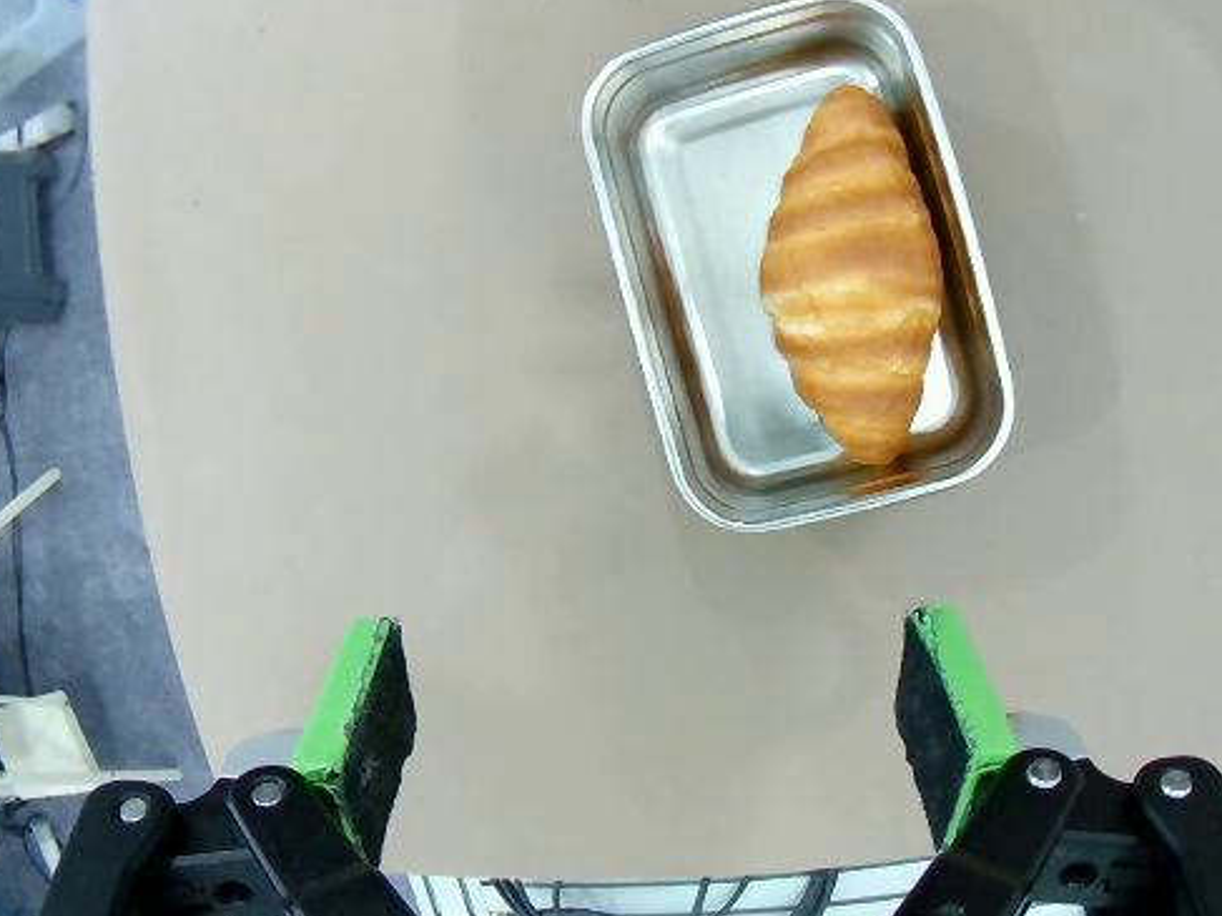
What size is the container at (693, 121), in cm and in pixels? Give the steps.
Physical size ≈ 19.0 cm
Opposite edges: (734, 18), (864, 508)
Size in pixels = √((864 - 734)² + (508 - 18)²) = 507 px
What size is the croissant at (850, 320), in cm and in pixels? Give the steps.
Physical size ≈ 14.7 cm
Opposite edges: (850, 86), (850, 458)
Size in pixels = 458 - 86 = 372 px
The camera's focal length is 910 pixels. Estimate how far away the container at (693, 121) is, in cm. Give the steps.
Depth = focal length × physical size / size in pixels = 910 × 19.0 / 507 = 34.1 cm
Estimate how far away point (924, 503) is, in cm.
36.8
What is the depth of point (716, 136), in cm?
37.2
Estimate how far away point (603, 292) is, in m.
0.392
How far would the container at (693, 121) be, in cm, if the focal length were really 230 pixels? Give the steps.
Depth = focal length × physical size / size in pixels = 230 × 19.0 / 507 = 8.6 cm
